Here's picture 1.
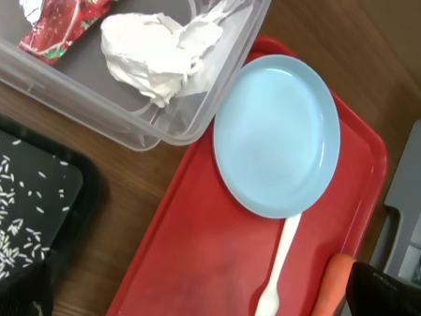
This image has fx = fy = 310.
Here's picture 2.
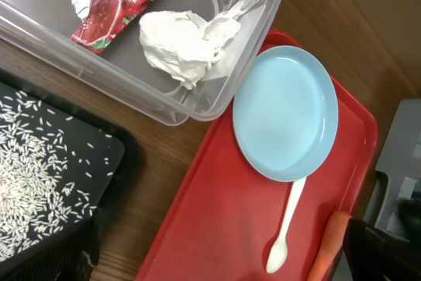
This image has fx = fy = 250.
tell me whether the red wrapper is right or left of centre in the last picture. Left.
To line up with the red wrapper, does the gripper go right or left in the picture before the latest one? Left.
